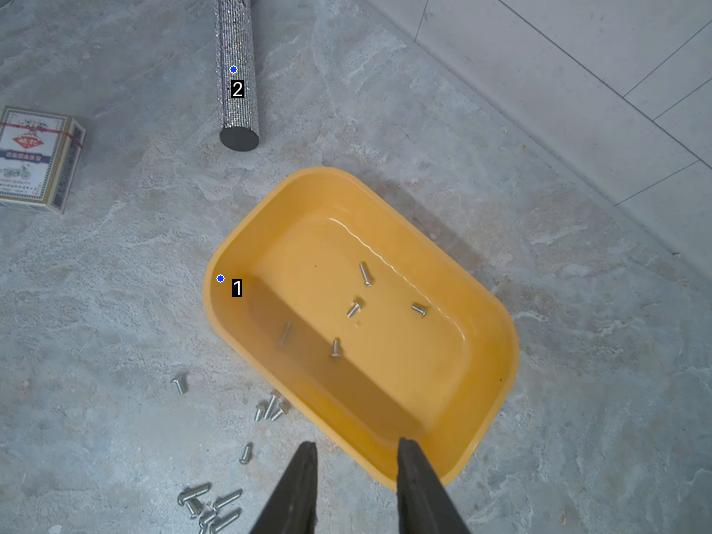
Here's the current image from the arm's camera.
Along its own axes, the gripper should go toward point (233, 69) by 13 centimetres to the left and 13 centimetres up.
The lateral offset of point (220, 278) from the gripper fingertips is 12 centimetres to the left.
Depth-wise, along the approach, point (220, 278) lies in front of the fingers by 16 centimetres.
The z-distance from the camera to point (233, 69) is 31 centimetres.
